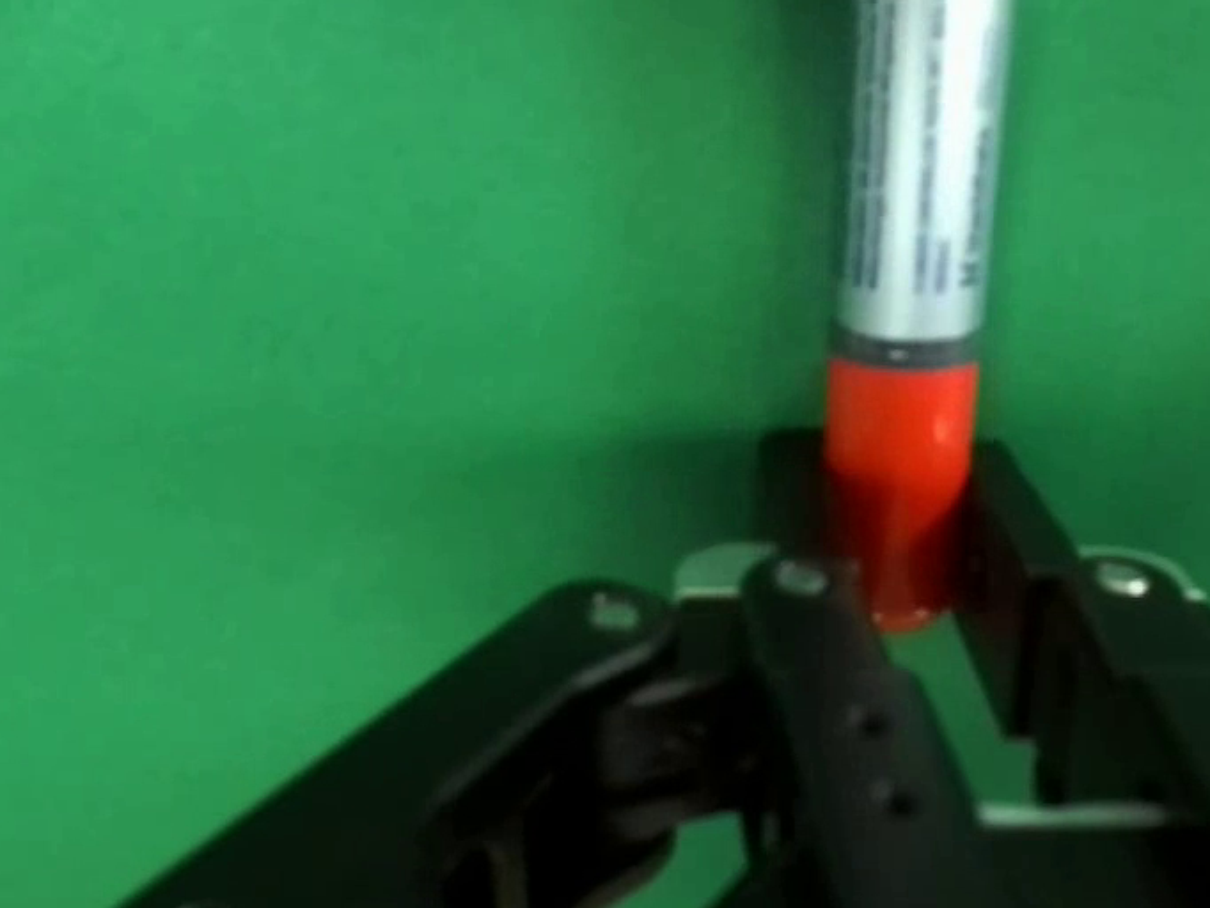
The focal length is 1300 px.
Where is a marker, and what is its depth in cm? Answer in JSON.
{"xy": [925, 64], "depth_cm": 13.6}
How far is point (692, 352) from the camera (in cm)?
16.0
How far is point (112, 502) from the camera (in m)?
0.166
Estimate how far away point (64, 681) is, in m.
0.174
